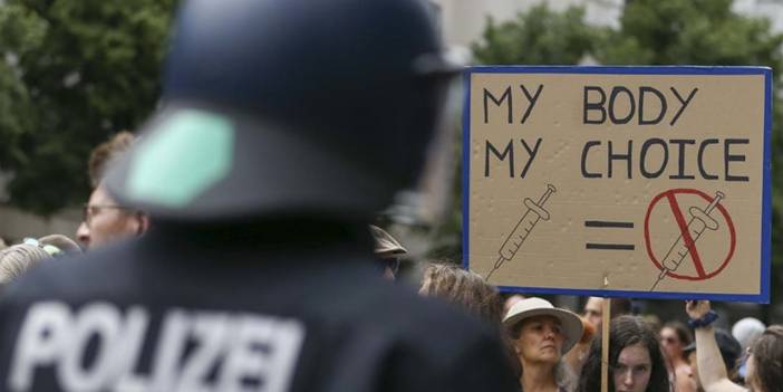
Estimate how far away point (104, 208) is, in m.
9.552
